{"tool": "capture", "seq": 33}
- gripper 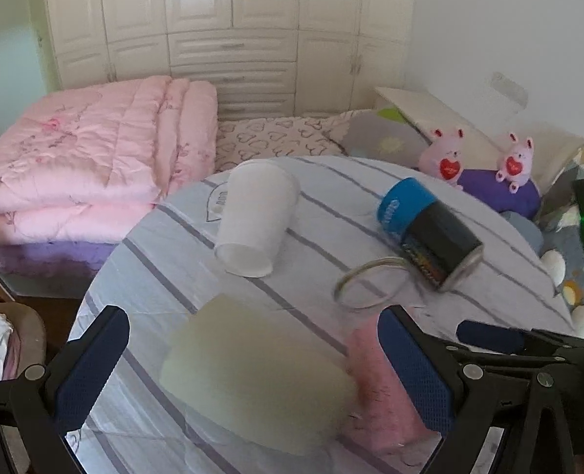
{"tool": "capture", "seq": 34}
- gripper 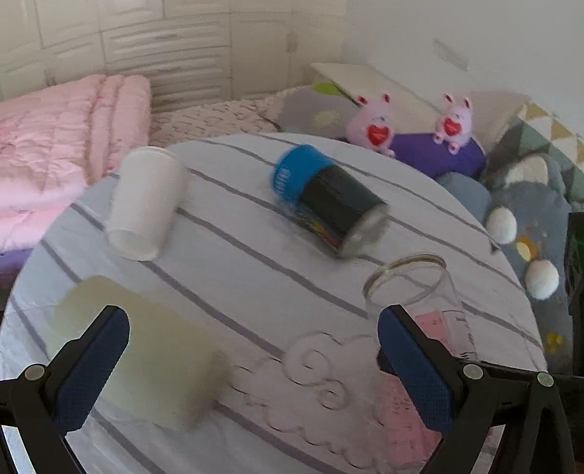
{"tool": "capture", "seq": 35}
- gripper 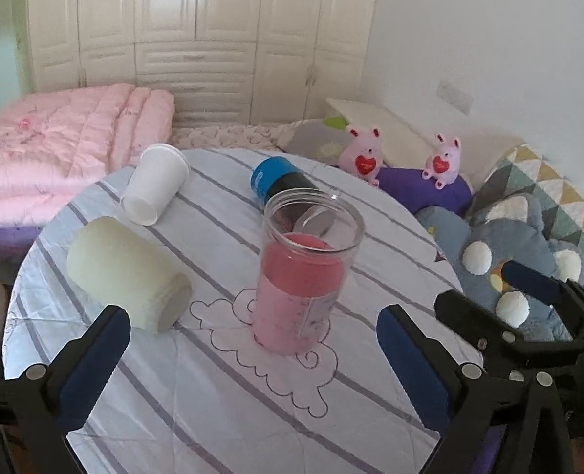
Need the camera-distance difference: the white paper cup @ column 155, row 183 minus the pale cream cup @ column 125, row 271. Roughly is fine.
112 mm
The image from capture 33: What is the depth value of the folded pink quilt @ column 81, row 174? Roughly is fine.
617 mm
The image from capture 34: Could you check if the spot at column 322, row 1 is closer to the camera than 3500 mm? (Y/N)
Y
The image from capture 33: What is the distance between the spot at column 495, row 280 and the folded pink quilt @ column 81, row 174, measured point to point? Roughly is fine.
860 mm
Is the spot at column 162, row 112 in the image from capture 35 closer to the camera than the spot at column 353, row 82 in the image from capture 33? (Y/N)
Y
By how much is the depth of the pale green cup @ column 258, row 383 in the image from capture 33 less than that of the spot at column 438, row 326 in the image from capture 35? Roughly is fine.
158 mm
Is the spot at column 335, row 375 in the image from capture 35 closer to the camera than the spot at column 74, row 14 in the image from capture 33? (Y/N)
Y
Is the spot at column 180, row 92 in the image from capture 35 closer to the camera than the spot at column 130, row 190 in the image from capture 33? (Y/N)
N
